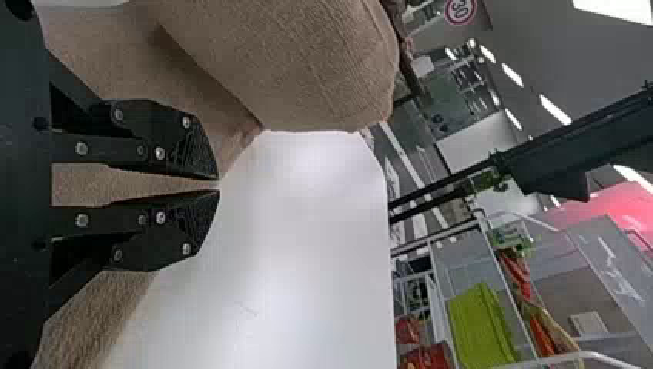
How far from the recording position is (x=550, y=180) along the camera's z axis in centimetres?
181.6

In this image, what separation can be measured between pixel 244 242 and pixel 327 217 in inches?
7.19

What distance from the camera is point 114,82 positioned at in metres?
0.23

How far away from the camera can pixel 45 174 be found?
97mm

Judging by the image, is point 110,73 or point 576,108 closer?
point 110,73

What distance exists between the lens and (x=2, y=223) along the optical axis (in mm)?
92

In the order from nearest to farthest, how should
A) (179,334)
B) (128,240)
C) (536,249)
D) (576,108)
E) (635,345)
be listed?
(128,240) < (179,334) < (635,345) < (536,249) < (576,108)

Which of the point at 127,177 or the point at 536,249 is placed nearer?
the point at 127,177

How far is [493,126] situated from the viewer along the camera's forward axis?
9757 mm

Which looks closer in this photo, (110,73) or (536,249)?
(110,73)

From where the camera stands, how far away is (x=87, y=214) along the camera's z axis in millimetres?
116

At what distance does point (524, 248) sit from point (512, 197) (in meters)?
8.97

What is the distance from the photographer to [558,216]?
7.555 ft

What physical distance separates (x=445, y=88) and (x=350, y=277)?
10.14 metres

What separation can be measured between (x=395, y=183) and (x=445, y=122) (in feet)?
21.17

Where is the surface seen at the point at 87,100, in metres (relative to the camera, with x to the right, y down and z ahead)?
(-0.090, -0.030, 0.122)

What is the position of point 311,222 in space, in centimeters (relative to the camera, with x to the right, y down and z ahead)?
(-2.5, 5.0, 43.2)

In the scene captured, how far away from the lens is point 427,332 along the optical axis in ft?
5.64

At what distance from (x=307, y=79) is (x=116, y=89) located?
0.13 metres

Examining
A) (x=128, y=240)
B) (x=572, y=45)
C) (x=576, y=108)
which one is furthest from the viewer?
(x=576, y=108)

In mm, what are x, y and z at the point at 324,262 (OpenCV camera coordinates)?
(-9, 98, 414)

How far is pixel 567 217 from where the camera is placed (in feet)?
7.41

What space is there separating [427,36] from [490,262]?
238.07 inches
